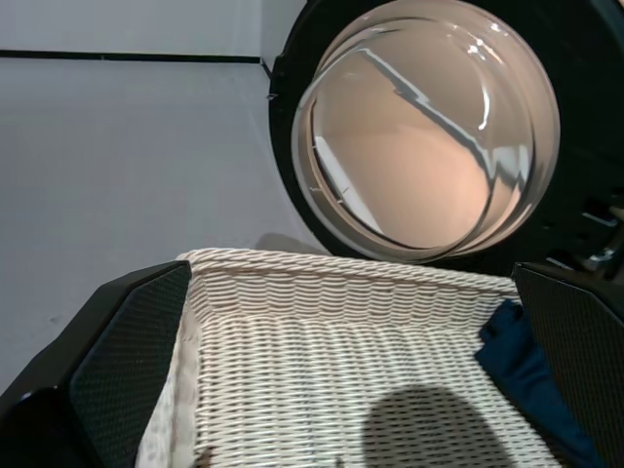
Prompt: Tell me how far it is between point (519, 438) and point (435, 341). Measure in centimetres. No need to be exact. Number only.
Response: 10

Prompt: What distance is there between point (607, 128) and point (573, 318) (centimetres)? No need to be exact. Number only.
Response: 32

Prompt: What's the range from the camera to point (509, 213) (centimetres)? No need to be exact. Number only.
Response: 37

Prompt: I'd like to know the distance between point (509, 213) and point (549, 96). Measure in centimetres. No need to be exact. Number only.
Response: 11

Prompt: Tell me the distance between the camera and point (519, 438). Measure in centimetres. No need to be exact. Number only.
Response: 31

Prompt: Point (549, 96) is how far from the camera (centimetres)? No need to be exact. Number only.
Response: 32

